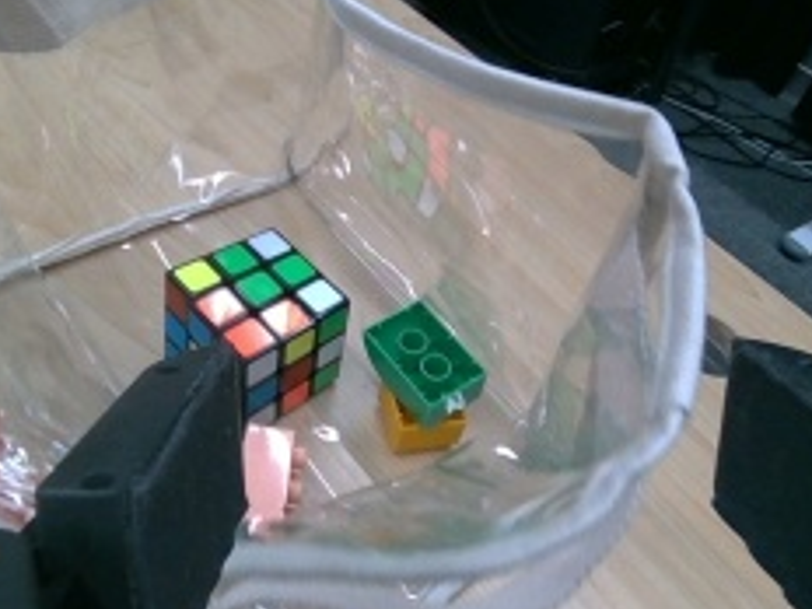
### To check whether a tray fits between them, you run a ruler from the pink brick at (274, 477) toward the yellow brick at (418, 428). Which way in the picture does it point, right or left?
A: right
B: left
A

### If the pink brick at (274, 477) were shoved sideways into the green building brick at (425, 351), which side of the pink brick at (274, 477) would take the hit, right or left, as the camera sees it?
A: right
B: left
A

